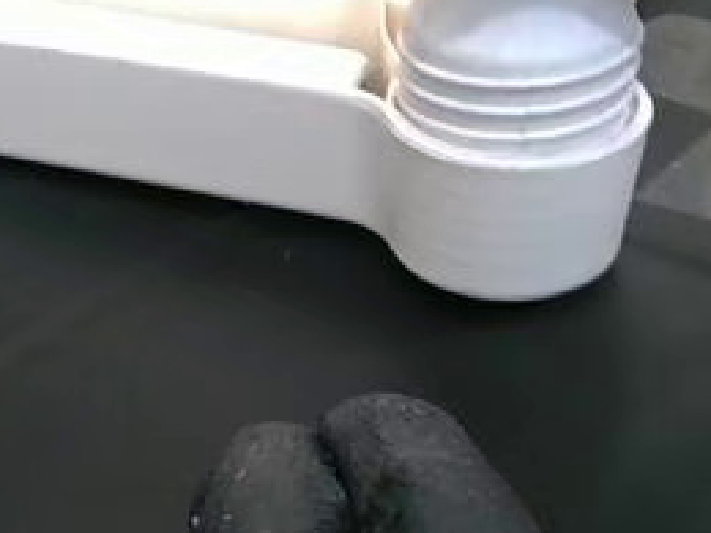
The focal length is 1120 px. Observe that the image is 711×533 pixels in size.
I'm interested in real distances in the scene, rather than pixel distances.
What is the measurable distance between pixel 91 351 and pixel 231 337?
3.1 cm

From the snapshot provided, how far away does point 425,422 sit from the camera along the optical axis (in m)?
0.086

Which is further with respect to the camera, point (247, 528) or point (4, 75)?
point (4, 75)

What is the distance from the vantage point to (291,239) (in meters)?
0.272

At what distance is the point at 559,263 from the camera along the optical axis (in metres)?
0.245

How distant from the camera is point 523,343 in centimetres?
24.1

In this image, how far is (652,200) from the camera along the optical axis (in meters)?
0.289

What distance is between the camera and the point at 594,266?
25.2 cm

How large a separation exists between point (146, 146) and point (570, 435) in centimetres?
12.7

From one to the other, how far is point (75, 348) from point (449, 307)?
0.083 m

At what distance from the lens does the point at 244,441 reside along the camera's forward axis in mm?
88

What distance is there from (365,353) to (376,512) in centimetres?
16.4

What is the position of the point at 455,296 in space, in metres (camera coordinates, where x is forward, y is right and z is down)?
(0.255, 0.022, 0.007)

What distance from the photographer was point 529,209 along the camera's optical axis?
235 millimetres

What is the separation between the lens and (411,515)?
72mm

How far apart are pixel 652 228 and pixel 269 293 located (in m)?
0.095

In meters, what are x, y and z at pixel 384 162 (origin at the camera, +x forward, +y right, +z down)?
(0.251, 0.006, -0.023)

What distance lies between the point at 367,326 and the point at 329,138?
0.148 feet

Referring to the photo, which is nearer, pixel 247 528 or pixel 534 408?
pixel 247 528

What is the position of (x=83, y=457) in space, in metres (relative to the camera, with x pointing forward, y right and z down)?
(0.215, -0.054, 0.038)

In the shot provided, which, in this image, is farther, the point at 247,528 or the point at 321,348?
the point at 321,348
